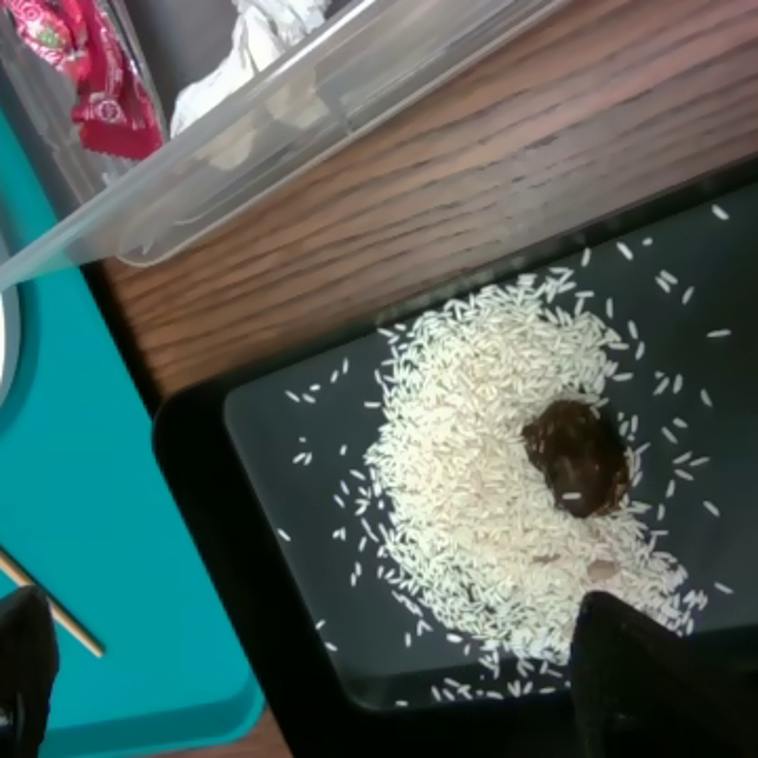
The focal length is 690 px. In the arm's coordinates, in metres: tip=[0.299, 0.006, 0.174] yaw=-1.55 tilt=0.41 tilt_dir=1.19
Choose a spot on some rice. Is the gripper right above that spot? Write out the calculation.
Rice: pixel (500, 356)
Going straight down, the gripper lands at: (488, 352)
Gap right in the picture ≈ 0.005 m
Gap up in the picture ≈ -0.001 m
Picture right, in the arm's axes = (cos(yaw), sin(yaw)) = (cos(-1.55), sin(-1.55)) = (0.021, -1.000)
Picture up, in the arm's axes = (-sin(yaw), cos(yaw)) = (1.000, 0.021)
Move = gap right * picture right + gap up * picture up = 0.005 * (0.021, -1.000) + (-0.001) * (1.000, 0.021) = (-0.001, -0.005) m
Goal = tip + move = (0.299, 0.006) + (-0.001, -0.005) = (0.298, 0.001) m
Distance to move = sqrt((-0.001)^2 + (-0.005)^2) = 0.005 m
Lined up (within 0.02 m)? 0.005 < 0.02, so yes
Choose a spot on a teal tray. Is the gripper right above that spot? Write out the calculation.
Teal tray: pixel (55, 483)
Going straight down, the gripper lands at: (488, 352)
Gap right in the picture ≈ -0.216 m
Gap up in the picture ≈ -0.094 m
Picture right, in the arm's axes = (cos(yaw), sin(yaw)) = (cos(-1.55), sin(-1.55)) = (0.021, -1.000)
Picture up, in the arm's axes = (-sin(yaw), cos(yaw)) = (1.000, 0.021)
Move = gap right * picture right + gap up * picture up = -0.216 * (0.021, -1.000) + (-0.094) * (1.000, 0.021) = (-0.099, 0.214) m
Goal = tip + move = (0.299, 0.006) + (-0.099, 0.214) = (0.200, 0.220) m
Distance to move = sqrt((-0.099)^2 + 0.214^2) = 0.236 m
Lined up (within 0.02 m)? 0.236 >= 0.02, so no
